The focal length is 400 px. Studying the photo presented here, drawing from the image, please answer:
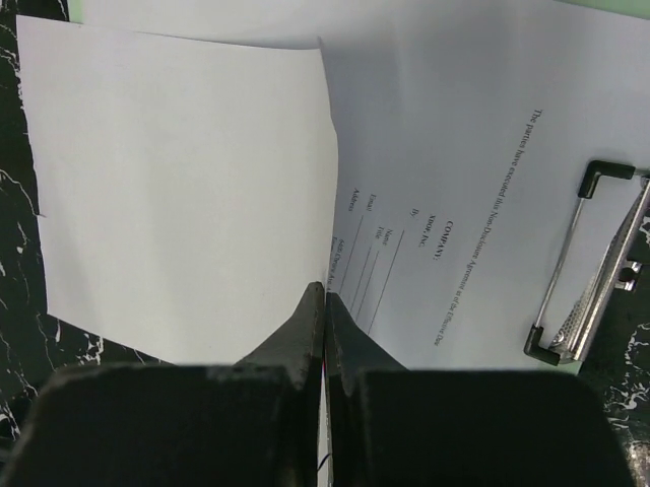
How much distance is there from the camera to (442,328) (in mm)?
211

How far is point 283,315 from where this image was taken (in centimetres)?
24.0

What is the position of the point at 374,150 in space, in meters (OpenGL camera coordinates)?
(0.022, 0.048, -0.195)

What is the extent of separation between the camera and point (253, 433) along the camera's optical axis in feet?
0.108

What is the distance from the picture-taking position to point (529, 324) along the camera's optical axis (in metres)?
0.196

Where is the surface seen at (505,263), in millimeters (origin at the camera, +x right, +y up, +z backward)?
(85, -7, -192)

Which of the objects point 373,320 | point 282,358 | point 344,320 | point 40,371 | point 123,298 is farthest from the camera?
point 40,371

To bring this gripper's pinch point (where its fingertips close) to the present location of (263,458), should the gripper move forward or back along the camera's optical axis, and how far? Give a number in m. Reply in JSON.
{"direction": "back", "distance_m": 0.115}

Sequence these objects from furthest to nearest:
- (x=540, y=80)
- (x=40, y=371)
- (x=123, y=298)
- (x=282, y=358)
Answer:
(x=40, y=371) > (x=123, y=298) > (x=540, y=80) > (x=282, y=358)

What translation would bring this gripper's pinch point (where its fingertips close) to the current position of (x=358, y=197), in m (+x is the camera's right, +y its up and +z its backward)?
(0.017, 0.045, -0.055)

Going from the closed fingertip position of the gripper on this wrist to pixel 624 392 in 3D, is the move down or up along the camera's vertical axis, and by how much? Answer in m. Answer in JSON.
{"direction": "down", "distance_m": 0.051}

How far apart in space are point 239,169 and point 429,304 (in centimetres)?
12.7

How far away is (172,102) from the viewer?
223 mm

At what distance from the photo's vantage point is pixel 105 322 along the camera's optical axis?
29.5cm

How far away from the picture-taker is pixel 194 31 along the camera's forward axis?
20.6 cm

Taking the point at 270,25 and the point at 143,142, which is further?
the point at 143,142

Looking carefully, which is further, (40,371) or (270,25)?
(40,371)

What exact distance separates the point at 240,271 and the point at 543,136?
174 millimetres

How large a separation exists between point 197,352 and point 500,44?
0.823ft

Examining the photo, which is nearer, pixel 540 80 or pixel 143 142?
pixel 540 80

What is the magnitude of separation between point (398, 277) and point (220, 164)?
11.7cm

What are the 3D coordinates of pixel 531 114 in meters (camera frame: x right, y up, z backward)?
(0.087, 0.058, -0.170)

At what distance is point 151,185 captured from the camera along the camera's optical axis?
24.3 centimetres

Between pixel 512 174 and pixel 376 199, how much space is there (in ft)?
0.210

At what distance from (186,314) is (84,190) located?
4.20 inches

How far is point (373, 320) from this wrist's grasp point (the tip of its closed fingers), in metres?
0.080

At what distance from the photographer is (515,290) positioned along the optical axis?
0.194 metres
